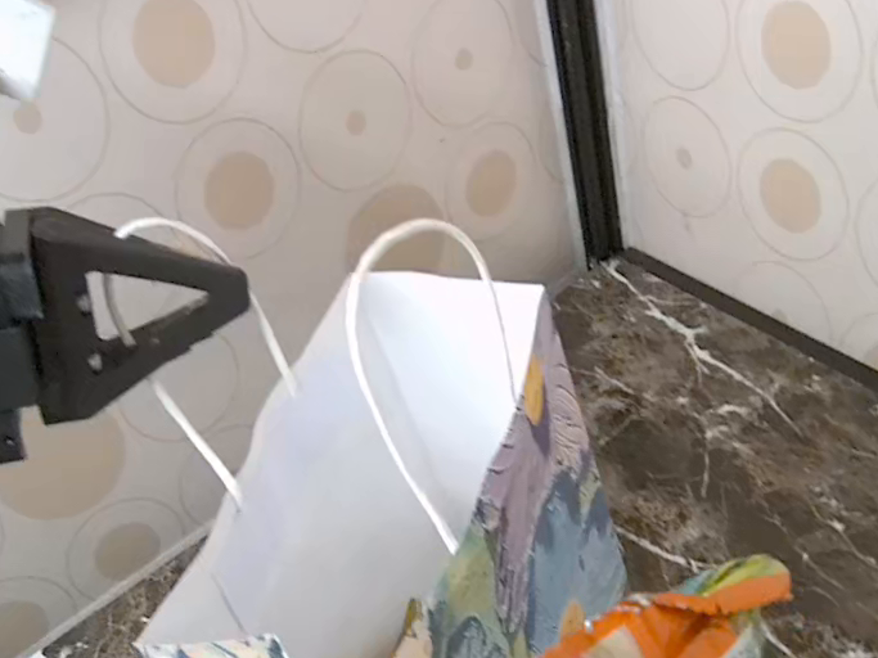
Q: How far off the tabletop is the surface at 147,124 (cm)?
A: 28.1 centimetres
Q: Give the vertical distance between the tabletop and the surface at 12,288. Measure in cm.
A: 37.7 centimetres
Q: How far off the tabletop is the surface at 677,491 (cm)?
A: 0.0 centimetres
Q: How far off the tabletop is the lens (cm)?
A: 49.4 centimetres
